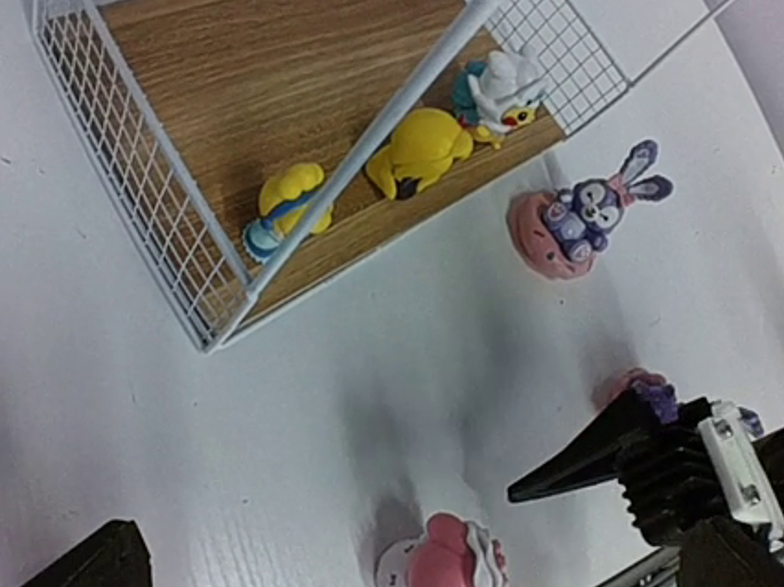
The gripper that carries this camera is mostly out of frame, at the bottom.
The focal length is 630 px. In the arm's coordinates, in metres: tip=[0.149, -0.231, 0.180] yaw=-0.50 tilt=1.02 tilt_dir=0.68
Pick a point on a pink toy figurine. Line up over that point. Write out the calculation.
Pink toy figurine: pixel (444, 576)
Where the gripper would land: (187, 535)
Error right in the picture ≈ 0.094 m
Error up in the picture ≈ -0.011 m
Picture right, in the arm's axes = (cos(yaw), sin(yaw)) = (cos(-0.50), sin(-0.50)) = (0.878, -0.479)
Picture up, in the arm's axes = (-sin(yaw), cos(yaw)) = (0.479, 0.878)
Move = error right × picture right + error up × picture up = 0.094 × (0.878, -0.479) + (-0.011) × (0.479, 0.878) = (0.077, -0.055) m
Target = tip + move = (0.149, -0.231) + (0.077, -0.055) = (0.226, -0.286) m
Distance to move = √(0.077² + (-0.055)²) = 0.095 m
Lined up before the move (within 0.02 m)? 0.095 ≥ 0.02, so no
